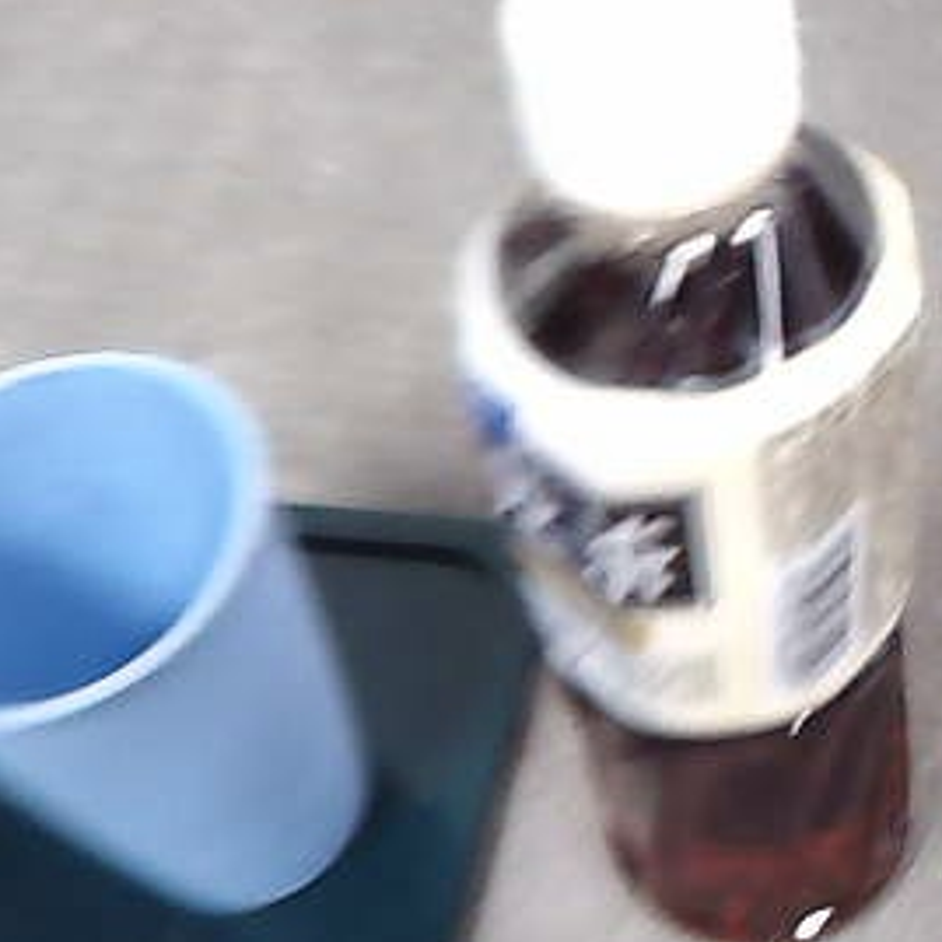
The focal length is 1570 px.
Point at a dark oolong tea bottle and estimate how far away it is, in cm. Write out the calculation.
Pixel: (705, 534)
Opposite edges: (478, 425), (912, 425)
Size in the image = 912 - 478 = 434 px
Physical size: about 5.7 cm
Distance = focal length * physical size / size in the image = 1570 * 5.7 / 434 = 20.6 cm
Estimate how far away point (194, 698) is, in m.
0.276
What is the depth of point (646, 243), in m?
0.185
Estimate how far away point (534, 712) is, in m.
0.374
